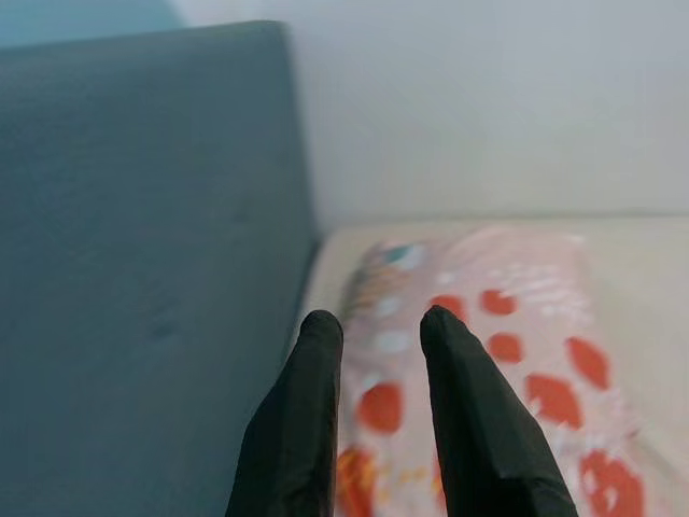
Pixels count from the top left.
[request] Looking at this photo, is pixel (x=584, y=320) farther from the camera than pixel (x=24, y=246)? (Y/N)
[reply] Y
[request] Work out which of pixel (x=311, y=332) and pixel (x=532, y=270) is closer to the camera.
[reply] pixel (x=311, y=332)
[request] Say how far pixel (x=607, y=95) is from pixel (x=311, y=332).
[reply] approximately 96.5cm
